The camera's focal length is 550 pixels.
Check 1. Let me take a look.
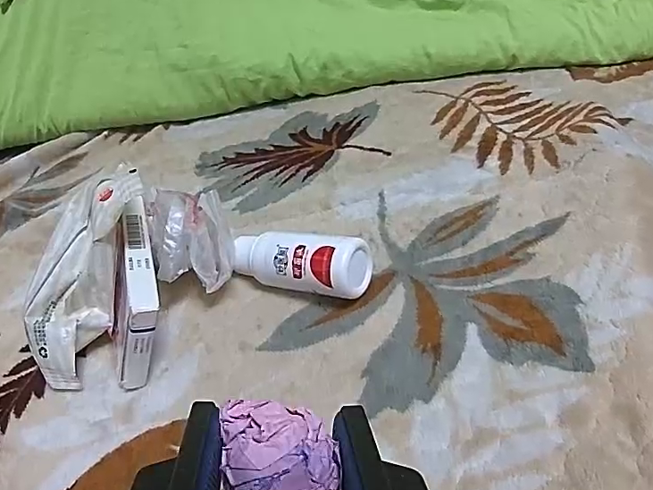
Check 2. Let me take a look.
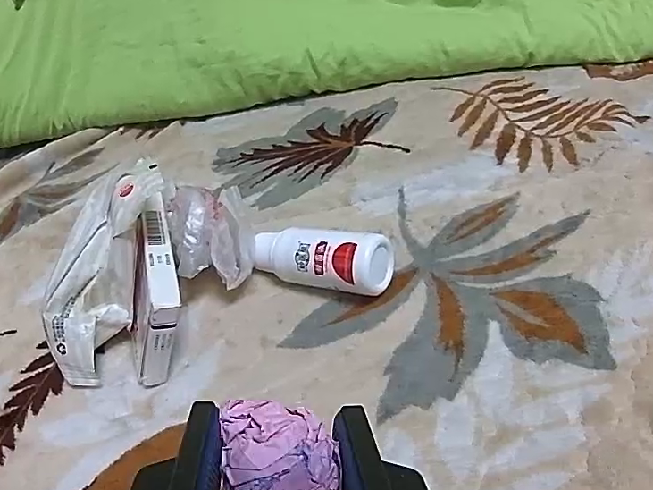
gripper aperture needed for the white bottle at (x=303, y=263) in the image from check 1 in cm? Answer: ~3.0 centimetres
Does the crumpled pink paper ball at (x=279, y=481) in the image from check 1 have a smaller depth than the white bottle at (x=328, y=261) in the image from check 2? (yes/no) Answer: Yes
